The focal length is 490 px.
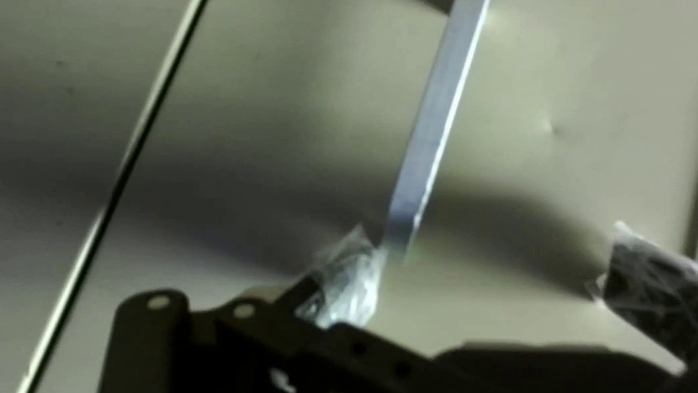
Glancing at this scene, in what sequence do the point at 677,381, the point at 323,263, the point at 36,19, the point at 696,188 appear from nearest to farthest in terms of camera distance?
the point at 677,381 → the point at 323,263 → the point at 696,188 → the point at 36,19

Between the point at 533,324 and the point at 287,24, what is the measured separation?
130mm

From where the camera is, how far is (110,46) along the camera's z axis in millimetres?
175

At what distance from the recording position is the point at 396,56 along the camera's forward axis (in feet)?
0.549

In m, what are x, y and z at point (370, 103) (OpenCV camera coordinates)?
(0.008, -0.031, 0.165)

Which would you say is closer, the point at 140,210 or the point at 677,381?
the point at 677,381

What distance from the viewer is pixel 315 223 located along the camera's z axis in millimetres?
159

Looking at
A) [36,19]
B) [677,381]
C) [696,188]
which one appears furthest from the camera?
[36,19]

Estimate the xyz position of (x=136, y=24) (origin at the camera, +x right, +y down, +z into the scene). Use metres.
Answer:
(-0.075, -0.061, 0.176)

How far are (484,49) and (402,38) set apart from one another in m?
0.028

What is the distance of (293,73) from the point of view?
0.170 m

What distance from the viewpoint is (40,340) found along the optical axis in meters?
0.159

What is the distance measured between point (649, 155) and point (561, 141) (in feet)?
0.094

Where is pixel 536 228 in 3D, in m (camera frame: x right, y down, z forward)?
(0.060, 0.010, 0.152)

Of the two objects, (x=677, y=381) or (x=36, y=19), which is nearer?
(x=677, y=381)

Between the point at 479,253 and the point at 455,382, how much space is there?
0.270 feet

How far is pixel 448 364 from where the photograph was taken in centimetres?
8.5

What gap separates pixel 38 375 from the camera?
0.517ft

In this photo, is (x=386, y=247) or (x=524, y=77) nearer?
(x=386, y=247)

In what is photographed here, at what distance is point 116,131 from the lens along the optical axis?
0.169 meters

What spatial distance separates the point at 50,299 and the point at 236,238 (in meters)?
0.061

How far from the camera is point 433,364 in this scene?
81 millimetres

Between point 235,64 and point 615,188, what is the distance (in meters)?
0.134
